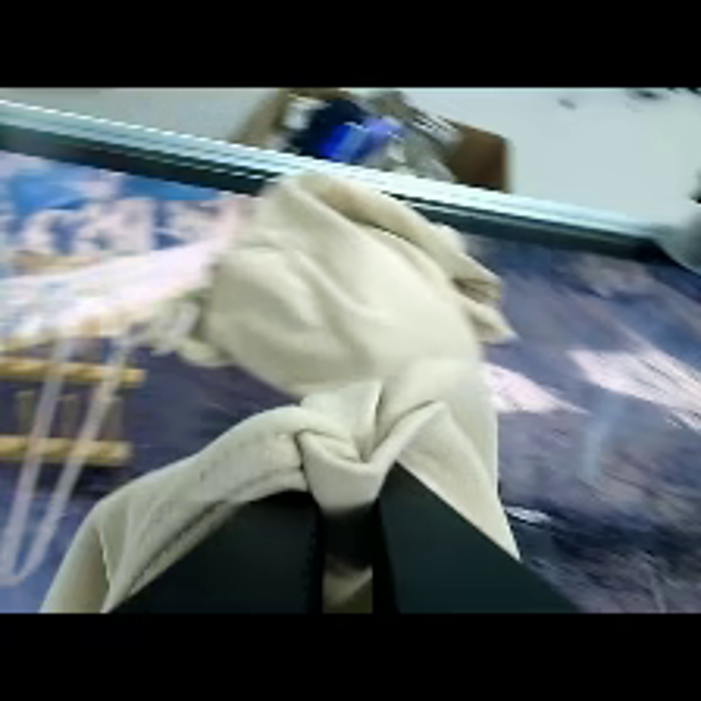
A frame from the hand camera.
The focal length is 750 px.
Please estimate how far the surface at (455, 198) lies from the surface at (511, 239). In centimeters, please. 10.8cm
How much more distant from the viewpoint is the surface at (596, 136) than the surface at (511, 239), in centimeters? 35.7cm
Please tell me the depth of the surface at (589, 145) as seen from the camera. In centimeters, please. 138.4cm
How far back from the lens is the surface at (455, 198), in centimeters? 100.5cm
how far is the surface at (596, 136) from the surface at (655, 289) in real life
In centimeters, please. 49.1cm
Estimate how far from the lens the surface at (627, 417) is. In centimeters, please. 88.1cm
